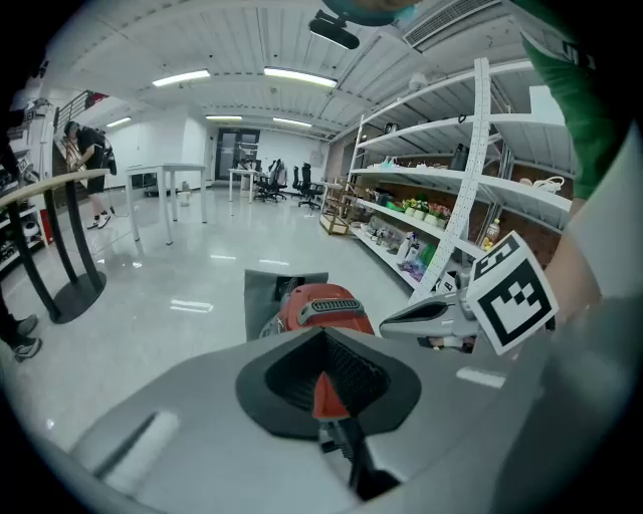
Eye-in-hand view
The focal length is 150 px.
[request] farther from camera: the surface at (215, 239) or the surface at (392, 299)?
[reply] the surface at (215, 239)
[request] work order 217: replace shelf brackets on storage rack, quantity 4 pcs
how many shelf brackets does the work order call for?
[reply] 4 pcs
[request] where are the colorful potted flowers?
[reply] they're sitting on a shelf of the white rack on the right.
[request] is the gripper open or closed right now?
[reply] i can't tell for sure, since its jaws aren't clearly visible.
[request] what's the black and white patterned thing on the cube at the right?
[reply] a square fiducial marker
